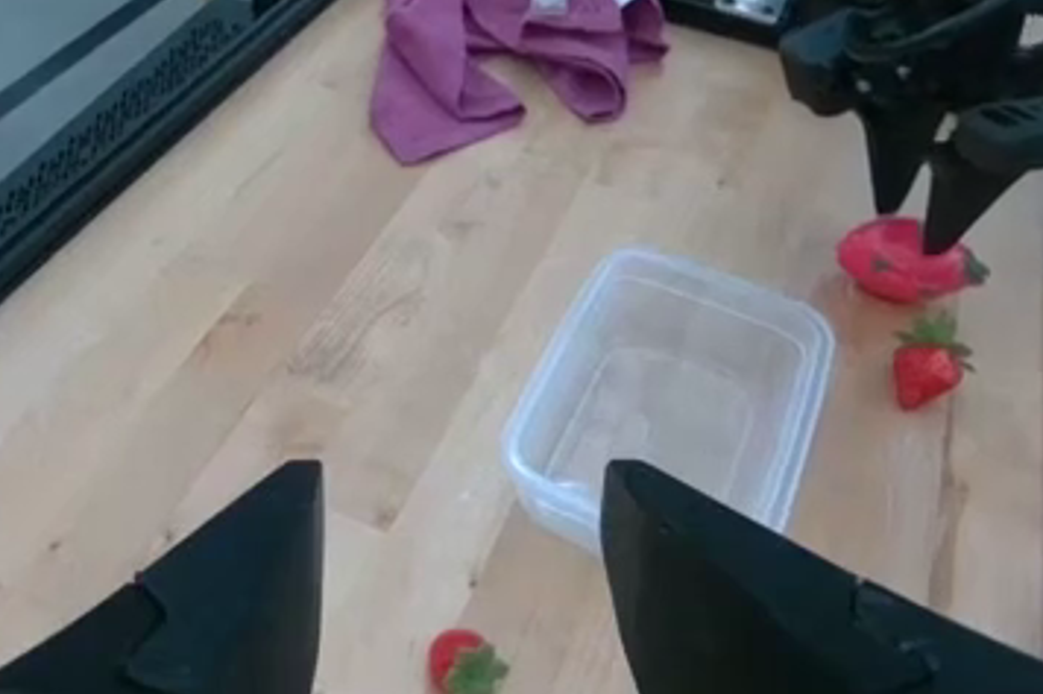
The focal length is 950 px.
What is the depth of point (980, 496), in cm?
46.4
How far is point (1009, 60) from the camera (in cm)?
45.4
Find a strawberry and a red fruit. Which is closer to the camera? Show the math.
Strawberry: pixel (467, 663), depth ≈ 37.9 cm
Red fruit: pixel (889, 265), depth ≈ 53.4 cm
Depths: 37.9 < 53.4
Closer to the camera: strawberry
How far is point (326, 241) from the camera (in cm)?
56.7
